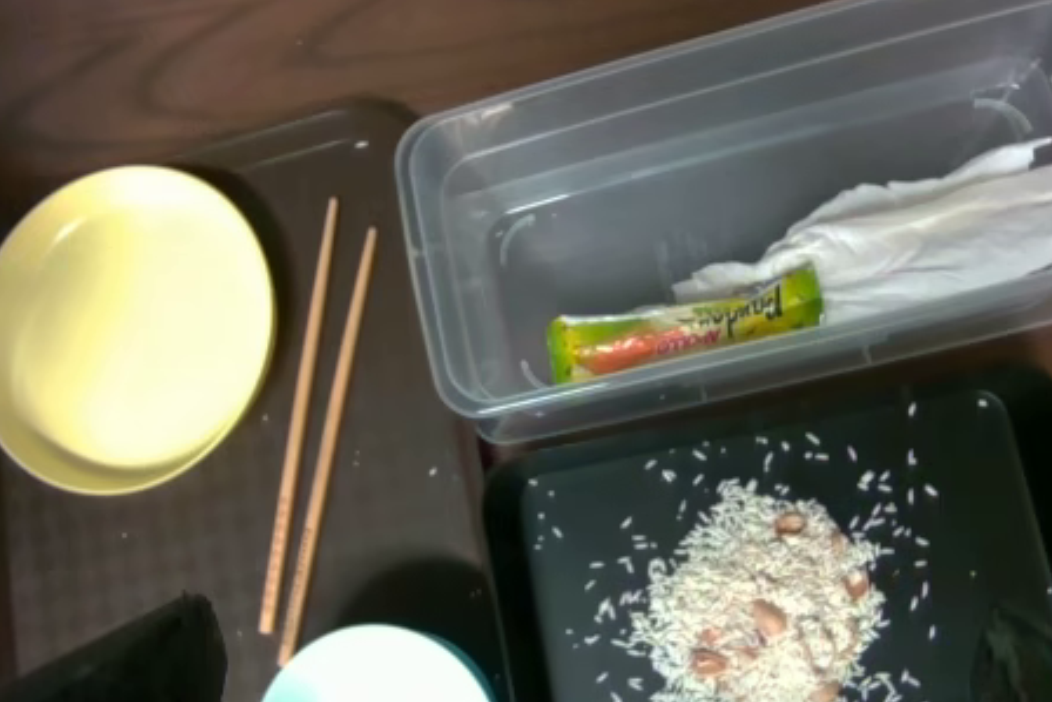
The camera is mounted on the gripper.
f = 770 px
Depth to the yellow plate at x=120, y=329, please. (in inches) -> 17.3 inches
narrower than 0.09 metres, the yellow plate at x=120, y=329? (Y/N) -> N
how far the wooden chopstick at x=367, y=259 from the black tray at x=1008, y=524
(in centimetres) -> 35.6 centimetres
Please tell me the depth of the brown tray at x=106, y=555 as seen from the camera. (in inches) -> 16.6 inches
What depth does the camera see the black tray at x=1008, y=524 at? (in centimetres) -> 36.1 centimetres
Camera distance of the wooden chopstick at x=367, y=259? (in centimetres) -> 42.2 centimetres
